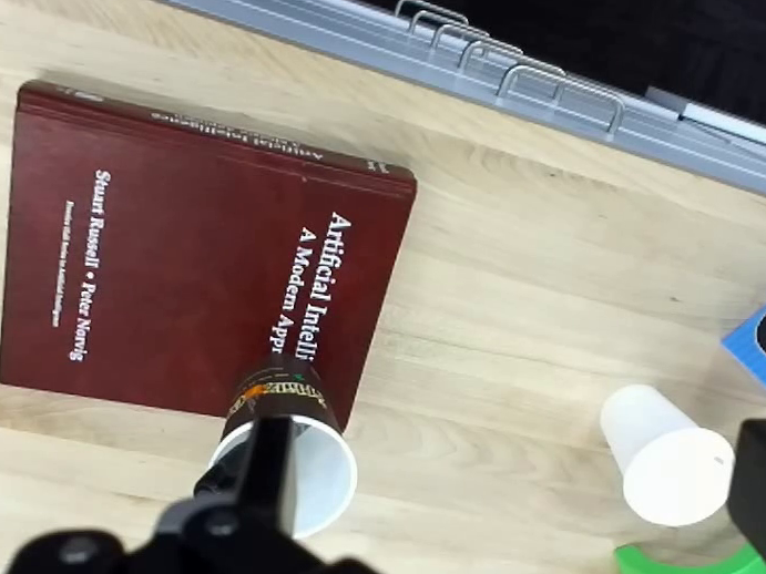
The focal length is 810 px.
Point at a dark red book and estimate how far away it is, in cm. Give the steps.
Pixel: (208, 233)
Edge pixels: (8, 229), (378, 313)
Apparent size = √((378 - 8)² + (313 - 229)²) = 379 px
Real size ≈ 23.8 cm
Depth = focal length × real size / apparent size = 810 × 23.8 / 379 = 50.9 cm
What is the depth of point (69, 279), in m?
0.518
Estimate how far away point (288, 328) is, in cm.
55.1
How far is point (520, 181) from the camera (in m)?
0.559
